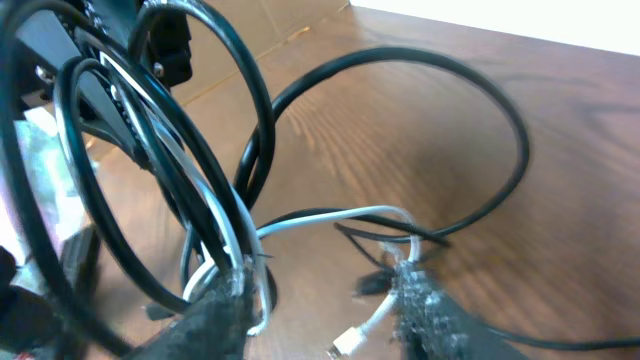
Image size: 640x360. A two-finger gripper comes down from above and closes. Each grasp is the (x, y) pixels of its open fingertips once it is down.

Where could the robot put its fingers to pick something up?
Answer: [[408, 259], [422, 216]]

